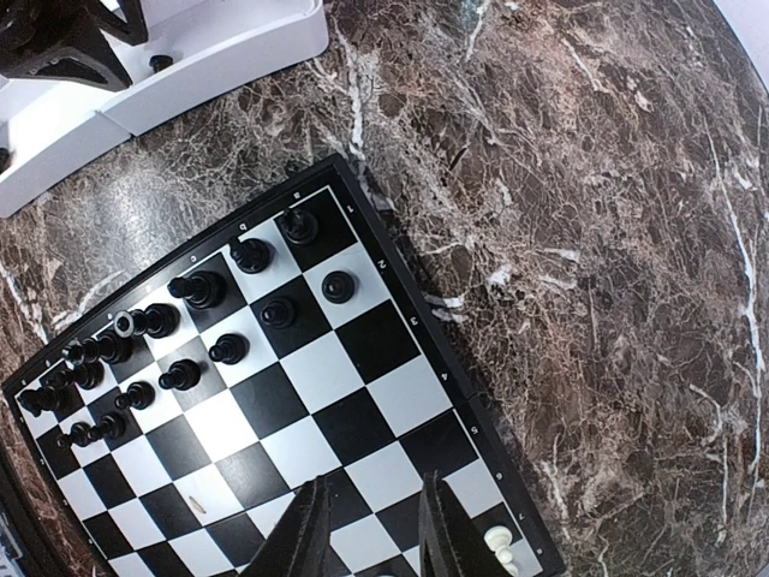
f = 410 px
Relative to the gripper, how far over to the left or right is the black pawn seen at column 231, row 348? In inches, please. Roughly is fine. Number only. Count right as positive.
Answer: -3
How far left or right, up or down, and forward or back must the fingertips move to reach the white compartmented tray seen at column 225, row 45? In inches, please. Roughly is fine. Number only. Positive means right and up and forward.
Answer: (-3, 5, 6)
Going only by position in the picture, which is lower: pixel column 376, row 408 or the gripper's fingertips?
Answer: the gripper's fingertips
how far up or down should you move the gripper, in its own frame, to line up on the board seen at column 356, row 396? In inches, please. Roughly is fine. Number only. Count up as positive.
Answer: -2
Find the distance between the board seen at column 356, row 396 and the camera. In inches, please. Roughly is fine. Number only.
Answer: 8
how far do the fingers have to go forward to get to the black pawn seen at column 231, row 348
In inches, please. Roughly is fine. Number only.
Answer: 4
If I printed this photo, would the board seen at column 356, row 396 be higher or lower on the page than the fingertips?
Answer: higher
